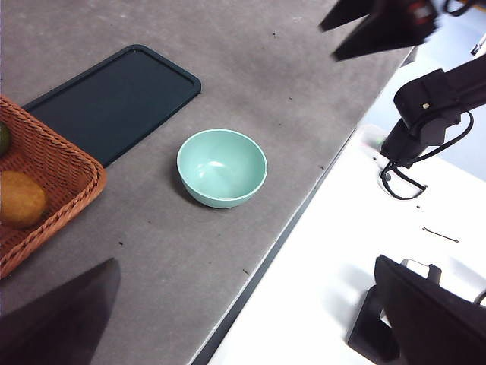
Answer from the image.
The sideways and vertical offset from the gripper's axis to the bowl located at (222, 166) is 4.1 cm to the left and 8.6 cm down.
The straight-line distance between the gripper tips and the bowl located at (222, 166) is 39.6 cm.
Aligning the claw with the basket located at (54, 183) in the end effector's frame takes 25.1 cm to the left and 8.6 cm down.
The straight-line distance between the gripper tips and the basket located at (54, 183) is 41.0 cm.
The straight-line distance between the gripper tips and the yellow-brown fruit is 44.3 cm.
